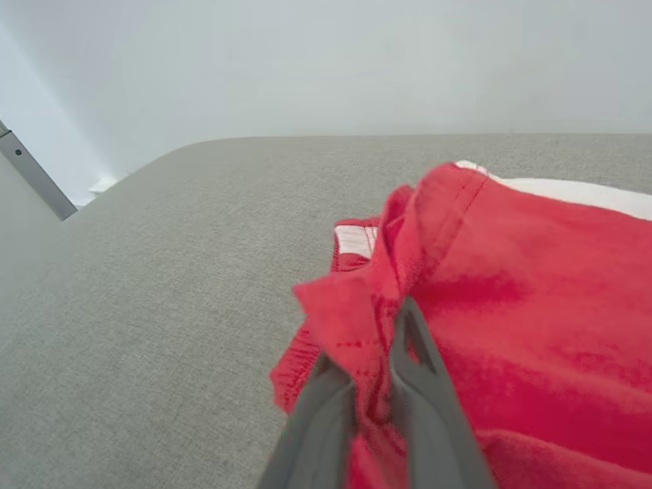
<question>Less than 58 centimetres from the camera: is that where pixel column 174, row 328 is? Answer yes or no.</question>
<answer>yes</answer>
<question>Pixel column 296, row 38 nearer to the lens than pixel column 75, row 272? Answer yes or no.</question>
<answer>no</answer>
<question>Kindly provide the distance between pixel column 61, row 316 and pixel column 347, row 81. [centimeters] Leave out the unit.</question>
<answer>43.9</answer>
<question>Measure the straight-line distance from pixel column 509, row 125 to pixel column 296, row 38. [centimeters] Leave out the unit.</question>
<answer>30.9</answer>
